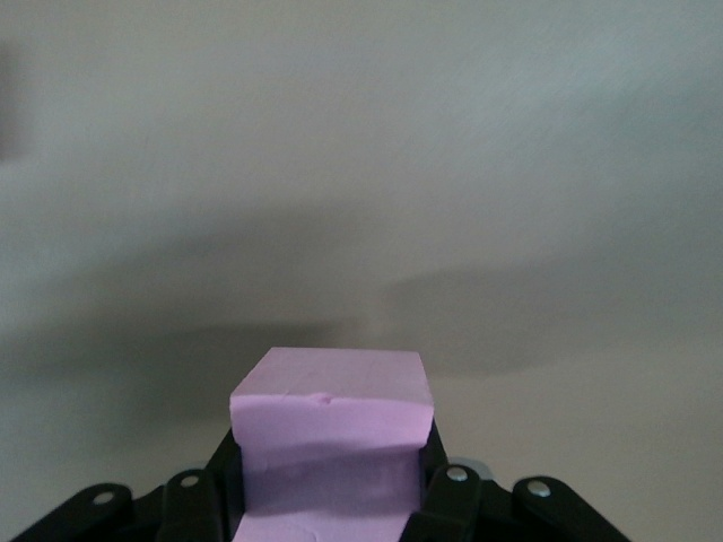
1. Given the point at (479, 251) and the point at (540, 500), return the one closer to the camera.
The point at (540, 500)
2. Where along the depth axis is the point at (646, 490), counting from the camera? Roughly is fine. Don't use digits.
Thirty centimetres
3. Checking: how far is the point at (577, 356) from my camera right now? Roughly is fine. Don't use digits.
Twenty-eight centimetres
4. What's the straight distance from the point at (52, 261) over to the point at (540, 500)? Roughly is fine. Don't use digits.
Thirty centimetres
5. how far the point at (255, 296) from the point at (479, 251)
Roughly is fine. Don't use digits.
Fourteen centimetres
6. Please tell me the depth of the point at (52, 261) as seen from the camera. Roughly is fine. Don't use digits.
Twenty-eight centimetres
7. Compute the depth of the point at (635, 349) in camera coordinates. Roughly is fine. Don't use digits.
Twenty-eight centimetres
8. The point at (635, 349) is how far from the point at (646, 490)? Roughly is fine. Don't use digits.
Eleven centimetres
